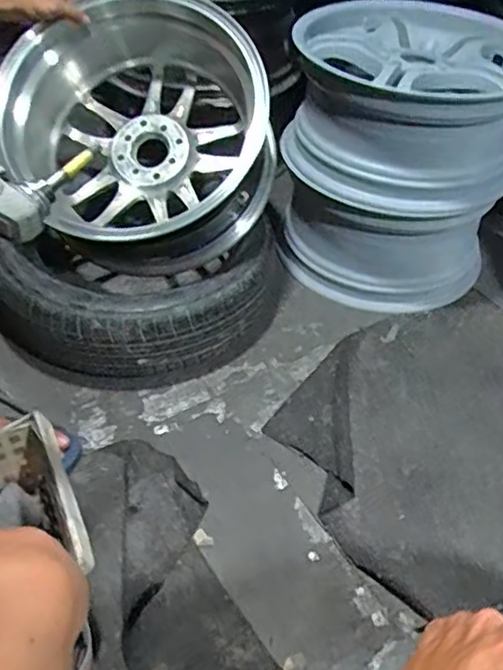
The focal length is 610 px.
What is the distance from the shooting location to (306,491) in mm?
911

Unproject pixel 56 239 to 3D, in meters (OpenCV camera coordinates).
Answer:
(-0.373, -0.184, 1.185)

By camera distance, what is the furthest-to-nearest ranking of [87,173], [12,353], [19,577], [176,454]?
[87,173], [12,353], [176,454], [19,577]

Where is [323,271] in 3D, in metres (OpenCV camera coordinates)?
(0.150, -0.132, 1.266)

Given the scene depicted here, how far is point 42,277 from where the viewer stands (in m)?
1.017

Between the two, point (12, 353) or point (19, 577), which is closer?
point (19, 577)

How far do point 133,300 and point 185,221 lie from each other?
15.2cm

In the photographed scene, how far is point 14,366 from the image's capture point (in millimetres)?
1081

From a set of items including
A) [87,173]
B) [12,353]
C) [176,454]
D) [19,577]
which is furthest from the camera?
[87,173]

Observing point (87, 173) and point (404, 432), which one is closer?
point (404, 432)

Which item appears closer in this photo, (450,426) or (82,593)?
(82,593)

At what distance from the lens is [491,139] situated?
1056 mm

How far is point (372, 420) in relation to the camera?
1002 millimetres

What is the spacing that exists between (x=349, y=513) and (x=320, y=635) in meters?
0.171

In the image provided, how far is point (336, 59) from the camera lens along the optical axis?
3.735ft

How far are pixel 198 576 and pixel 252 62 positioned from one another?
0.765m

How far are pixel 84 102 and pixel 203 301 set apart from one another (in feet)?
1.880

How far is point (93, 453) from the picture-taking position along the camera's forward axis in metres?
0.972

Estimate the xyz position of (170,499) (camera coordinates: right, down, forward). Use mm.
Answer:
(-116, 236, 902)

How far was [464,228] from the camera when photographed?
1169 millimetres

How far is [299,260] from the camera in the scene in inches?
50.16

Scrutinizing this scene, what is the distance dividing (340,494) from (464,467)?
0.204 metres

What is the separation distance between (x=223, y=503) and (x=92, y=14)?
2.822 ft
